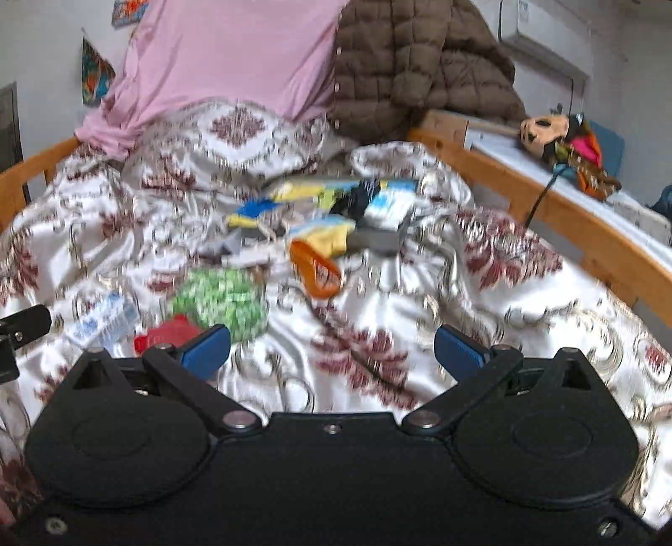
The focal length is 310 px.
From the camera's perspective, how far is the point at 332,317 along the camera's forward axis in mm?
422

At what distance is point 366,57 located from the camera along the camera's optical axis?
2.818 ft

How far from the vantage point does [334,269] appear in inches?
17.67

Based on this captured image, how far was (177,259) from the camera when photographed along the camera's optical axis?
1.687 ft

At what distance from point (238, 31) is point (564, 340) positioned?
135.5 cm

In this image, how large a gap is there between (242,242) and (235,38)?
0.960 meters

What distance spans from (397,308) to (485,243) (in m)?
0.165

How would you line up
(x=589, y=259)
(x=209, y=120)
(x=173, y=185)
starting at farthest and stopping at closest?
(x=209, y=120), (x=173, y=185), (x=589, y=259)

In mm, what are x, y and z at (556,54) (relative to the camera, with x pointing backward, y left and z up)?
(-1156, -1231, 1131)

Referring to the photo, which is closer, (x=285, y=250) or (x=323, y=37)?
(x=285, y=250)

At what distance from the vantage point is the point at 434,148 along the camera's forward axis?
0.764 meters

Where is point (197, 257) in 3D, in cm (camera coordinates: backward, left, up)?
(-52.5, 25.5, -0.5)

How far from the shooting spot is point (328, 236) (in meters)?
0.494

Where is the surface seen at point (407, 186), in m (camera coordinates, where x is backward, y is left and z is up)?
(-0.682, -0.155, 0.153)

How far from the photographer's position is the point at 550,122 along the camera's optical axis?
57.7 centimetres

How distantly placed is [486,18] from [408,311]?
1.625m

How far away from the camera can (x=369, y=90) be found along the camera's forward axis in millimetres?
914

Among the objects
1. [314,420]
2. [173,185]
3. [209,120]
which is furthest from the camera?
[209,120]

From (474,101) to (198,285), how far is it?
868 mm

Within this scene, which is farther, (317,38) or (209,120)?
(317,38)

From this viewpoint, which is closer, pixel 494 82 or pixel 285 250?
pixel 285 250

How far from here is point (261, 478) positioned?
39 mm

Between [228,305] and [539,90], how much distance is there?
6.655 feet
